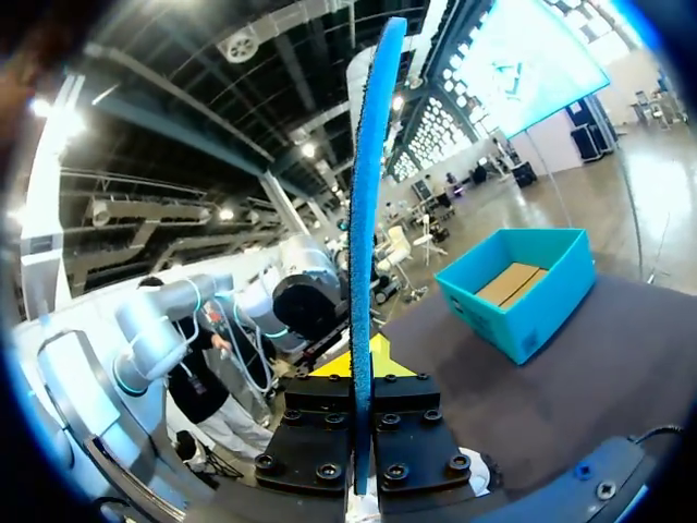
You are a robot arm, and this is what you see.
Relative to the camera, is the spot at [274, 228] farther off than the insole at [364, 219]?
Yes

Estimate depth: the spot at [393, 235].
From the viewpoint of this photo, the spot at [393, 235] is 299 cm away.

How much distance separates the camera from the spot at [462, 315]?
The image puts the spot at [462, 315] at a depth of 59 cm.

